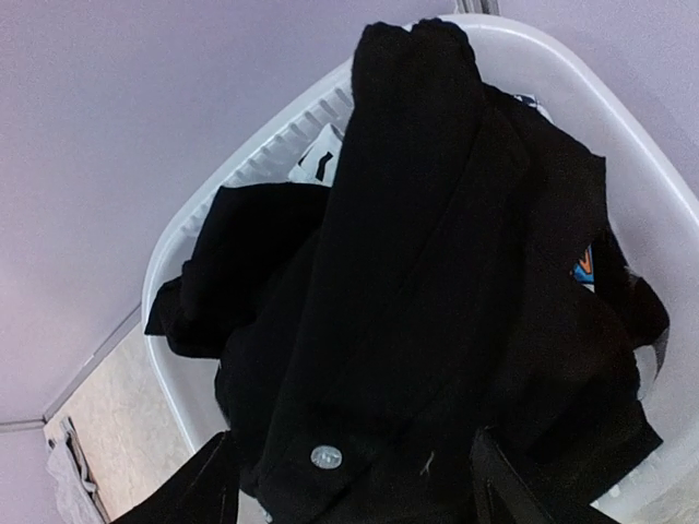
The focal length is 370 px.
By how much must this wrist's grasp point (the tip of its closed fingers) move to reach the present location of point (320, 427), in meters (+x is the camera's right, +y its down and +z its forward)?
(-0.012, 0.005, 0.027)

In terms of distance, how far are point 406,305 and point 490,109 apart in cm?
7.4

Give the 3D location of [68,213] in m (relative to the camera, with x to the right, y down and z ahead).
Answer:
(-0.274, -0.046, 0.287)

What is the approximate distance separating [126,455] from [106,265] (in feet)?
1.086

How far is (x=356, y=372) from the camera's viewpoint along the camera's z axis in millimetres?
116

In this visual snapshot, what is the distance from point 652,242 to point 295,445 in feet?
0.680

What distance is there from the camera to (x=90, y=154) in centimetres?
25.3

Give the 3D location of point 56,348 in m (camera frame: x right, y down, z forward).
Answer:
(-0.480, 0.143, 0.463)

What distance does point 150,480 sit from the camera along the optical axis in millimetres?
442

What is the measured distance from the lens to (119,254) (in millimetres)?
382

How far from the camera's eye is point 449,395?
0.361ft

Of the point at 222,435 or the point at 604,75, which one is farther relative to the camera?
the point at 604,75

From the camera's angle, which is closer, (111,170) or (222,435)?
(222,435)

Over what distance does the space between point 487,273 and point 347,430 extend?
0.070 metres

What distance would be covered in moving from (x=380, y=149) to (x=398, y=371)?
70mm

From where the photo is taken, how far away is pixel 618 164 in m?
0.162

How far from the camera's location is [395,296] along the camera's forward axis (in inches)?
4.47

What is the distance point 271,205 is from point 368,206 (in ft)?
0.215

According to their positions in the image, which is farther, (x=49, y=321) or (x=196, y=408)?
(x=49, y=321)

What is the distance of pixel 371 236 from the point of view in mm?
114

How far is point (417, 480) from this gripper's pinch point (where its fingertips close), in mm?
35

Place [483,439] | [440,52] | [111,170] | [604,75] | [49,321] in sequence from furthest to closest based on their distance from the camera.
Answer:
[49,321], [111,170], [604,75], [440,52], [483,439]

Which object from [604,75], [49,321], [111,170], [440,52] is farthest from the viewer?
[49,321]

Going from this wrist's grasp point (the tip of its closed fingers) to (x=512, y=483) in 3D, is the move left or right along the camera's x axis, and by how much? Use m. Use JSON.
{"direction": "right", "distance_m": 0.033}

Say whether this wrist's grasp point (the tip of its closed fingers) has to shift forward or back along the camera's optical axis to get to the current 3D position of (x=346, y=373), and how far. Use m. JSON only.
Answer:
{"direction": "forward", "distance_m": 0.024}

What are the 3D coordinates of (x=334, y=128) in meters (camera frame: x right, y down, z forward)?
(-0.010, -0.080, 0.215)

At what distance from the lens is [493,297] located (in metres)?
0.115
